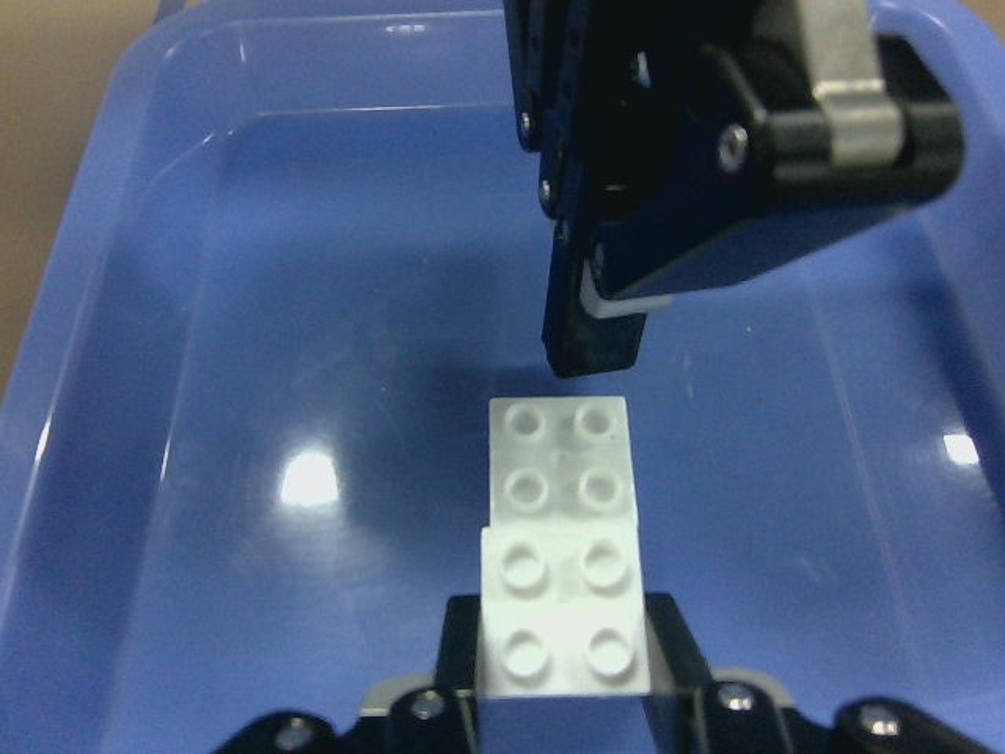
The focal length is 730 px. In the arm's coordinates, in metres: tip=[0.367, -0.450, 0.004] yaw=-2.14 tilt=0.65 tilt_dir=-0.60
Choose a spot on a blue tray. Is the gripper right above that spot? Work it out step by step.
Blue tray: at (124, 316)
Going straight down, the gripper lands at: (560, 641)
Gap right in the picture ≈ -0.107 m
Gap up in the picture ≈ 0.076 m
Picture right, in the arm's axes = (cos(yaw), sin(yaw)) = (cos(-2.14), sin(-2.14)) = (-0.539, -0.842)
Picture up, in the arm's axes = (-sin(yaw), cos(yaw)) = (0.842, -0.539)
Move = gap right × picture right + gap up × picture up = -0.107 × (-0.539, -0.842) + 0.076 × (0.842, -0.539) = (0.122, 0.049) m
New position = tip + move = (0.367, -0.450) + (0.122, 0.049) = (0.489, -0.401) m
Length of the move = √(0.122² + 0.049²) = 0.131 m
Lined up (within 0.02 m)? 0.131 ≥ 0.02, so no
